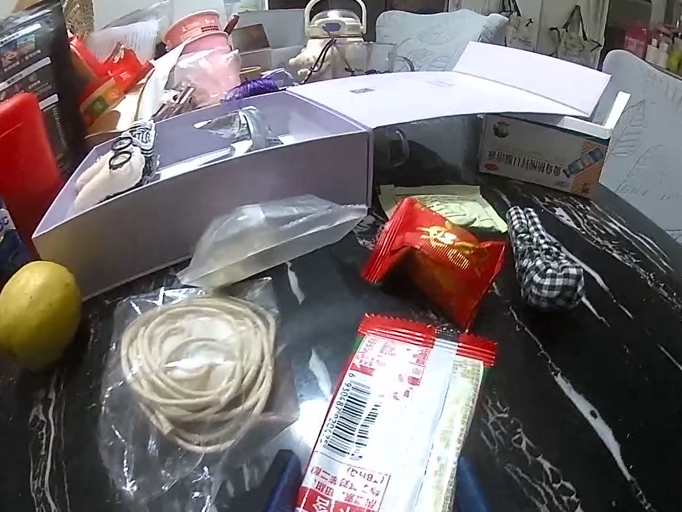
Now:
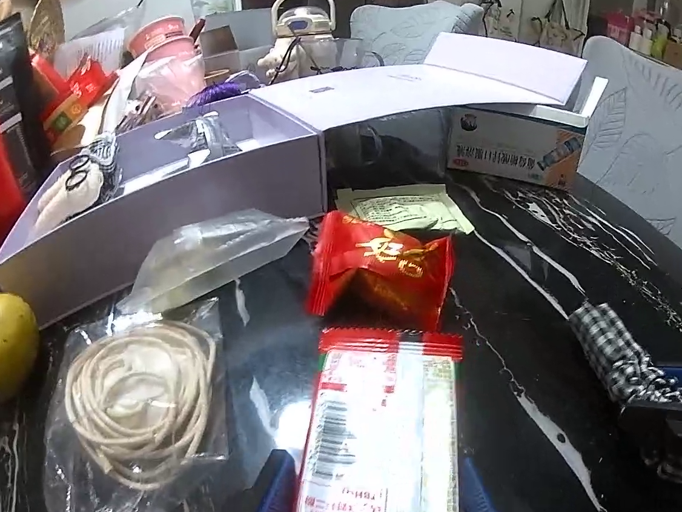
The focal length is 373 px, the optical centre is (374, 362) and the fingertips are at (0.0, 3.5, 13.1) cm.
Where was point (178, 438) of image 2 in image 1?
[243, 402]
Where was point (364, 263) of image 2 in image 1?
[420, 246]
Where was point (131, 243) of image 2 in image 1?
[173, 225]
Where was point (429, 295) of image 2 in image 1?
[470, 287]
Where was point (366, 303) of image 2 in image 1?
[417, 287]
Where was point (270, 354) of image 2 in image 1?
[327, 330]
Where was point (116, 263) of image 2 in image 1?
[158, 243]
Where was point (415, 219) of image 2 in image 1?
[455, 216]
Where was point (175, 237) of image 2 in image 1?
[237, 215]
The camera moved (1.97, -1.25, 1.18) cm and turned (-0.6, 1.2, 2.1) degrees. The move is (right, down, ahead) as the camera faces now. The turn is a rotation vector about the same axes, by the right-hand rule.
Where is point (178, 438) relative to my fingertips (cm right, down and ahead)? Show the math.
Match in image 1: (243, 402)
Lens distortion: too large to triangulate
Depth by eye ≈ 12.0 cm
Right of the camera ≈ -7.1 cm
Down from the camera ≈ 2.8 cm
Offset = (right, down, depth) - fingertips = (-7.1, 2.8, 12.0) - (0.0, 3.5, 13.1) = (-7.1, -0.7, -1.1) cm
Between the fingers? no
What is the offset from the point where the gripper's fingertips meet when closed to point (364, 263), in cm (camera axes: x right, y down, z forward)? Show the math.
Match in image 1: (420, 246)
Lens distortion: small
With the camera's turn undone = (420, 246) rotated by (0.6, -1.2, -2.1) degrees = (408, 240)
Parallax in x = 408 - 364 = 44 px
Pixels from centre = 408 - 374 = 34 px
Depth = (focal length × move right - pixels from centre × move ahead) / parallax = (373 × 1.97 - 34 × 1.18) / 44 = (734.81 - 40.12) / 44 = 694.69 / 44 = 15.8 cm
Right of the camera = (x - centre x) × depth / focal length = (364 - 374) × 15.8 / 373 = -0.4 cm
Down from the camera = (y - centre y) × depth / focal length = (263 - 362) × 15.8 / 373 = -4.2 cm
Offset = (right, down, depth) - fingertips = (-0.4, -4.2, 15.8) - (0.0, 3.5, 13.1) = (-0.4, -7.7, 2.7) cm
Between the fingers? no
